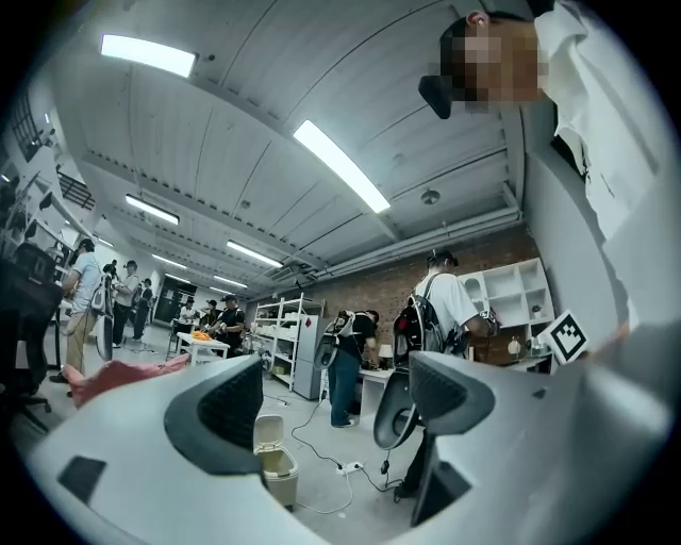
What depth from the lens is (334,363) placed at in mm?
1852

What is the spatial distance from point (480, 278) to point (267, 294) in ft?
18.651

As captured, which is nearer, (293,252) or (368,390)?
(368,390)

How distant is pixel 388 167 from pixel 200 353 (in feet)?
11.968

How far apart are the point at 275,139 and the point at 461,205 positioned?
245.1 cm

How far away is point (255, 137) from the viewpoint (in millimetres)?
1282

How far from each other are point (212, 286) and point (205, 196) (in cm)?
391.0

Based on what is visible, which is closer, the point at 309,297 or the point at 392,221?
the point at 392,221

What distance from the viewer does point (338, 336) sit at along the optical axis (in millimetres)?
1896

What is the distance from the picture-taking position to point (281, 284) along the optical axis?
517.0 centimetres

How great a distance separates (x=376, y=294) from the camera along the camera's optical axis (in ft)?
9.455

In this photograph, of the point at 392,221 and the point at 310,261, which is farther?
the point at 310,261

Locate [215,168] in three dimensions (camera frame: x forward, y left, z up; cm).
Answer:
(158.5, 164.8, 142.5)

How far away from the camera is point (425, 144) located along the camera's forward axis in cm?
123.6

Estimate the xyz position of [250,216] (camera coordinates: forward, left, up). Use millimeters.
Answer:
(2530, 1561, 1038)

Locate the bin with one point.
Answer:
[281, 474]

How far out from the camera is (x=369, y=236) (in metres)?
2.863

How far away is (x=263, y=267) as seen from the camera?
4.626 m
